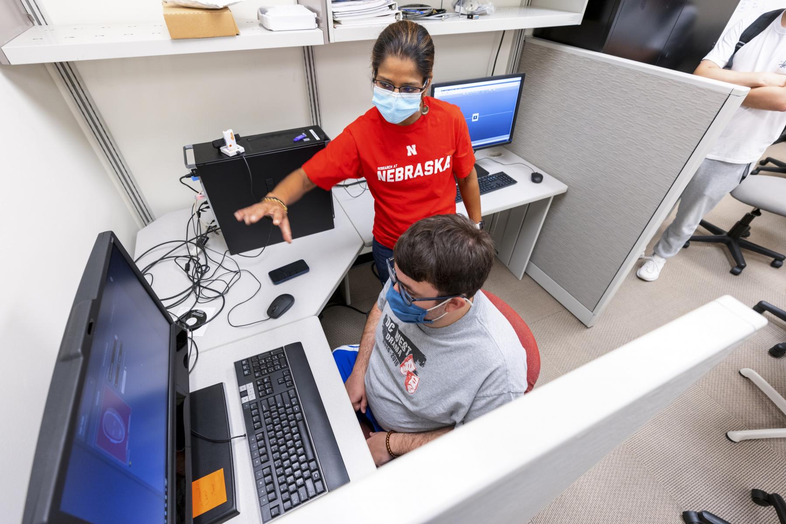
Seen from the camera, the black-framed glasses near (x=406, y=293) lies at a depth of 3 feet.
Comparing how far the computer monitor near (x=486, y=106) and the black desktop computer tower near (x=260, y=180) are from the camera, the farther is the computer monitor.
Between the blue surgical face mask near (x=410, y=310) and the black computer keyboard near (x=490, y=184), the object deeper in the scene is the black computer keyboard.
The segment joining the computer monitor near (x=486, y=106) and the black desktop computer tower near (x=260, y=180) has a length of 3 feet.
